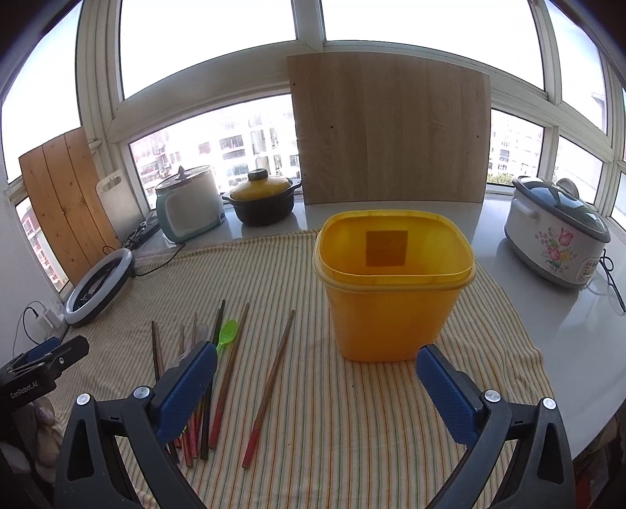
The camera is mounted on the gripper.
Tell me: the surface at <111, 300> or the surface at <128, 378>, which is nearer the camera?

The surface at <128, 378>

Which one is farther, camera-wise: the surface at <160, 317> or the surface at <447, 266>?

The surface at <160, 317>

I'm trying to figure out how much farther back the surface at <151, 191> is than the surface at <221, 378>. Any idea?

~43.8 centimetres

